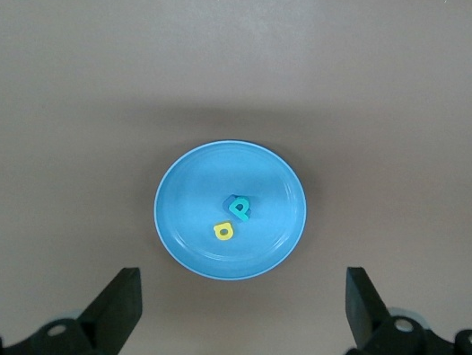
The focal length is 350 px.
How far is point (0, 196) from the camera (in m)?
0.450
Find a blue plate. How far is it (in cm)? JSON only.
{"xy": [219, 173], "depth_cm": 46.0}
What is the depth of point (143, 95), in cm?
43.4
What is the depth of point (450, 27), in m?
0.442
